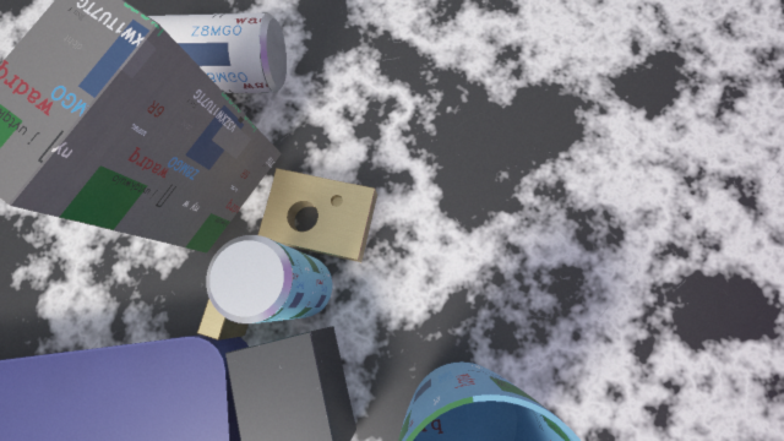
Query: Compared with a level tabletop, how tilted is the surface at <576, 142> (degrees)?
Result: 0°
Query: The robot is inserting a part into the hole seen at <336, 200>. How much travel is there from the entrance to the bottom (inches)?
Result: 0.3 in
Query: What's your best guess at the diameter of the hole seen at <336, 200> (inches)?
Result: 0.4 in
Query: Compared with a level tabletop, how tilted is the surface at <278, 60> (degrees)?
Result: 90°
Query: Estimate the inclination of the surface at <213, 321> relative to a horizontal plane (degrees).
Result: 0°
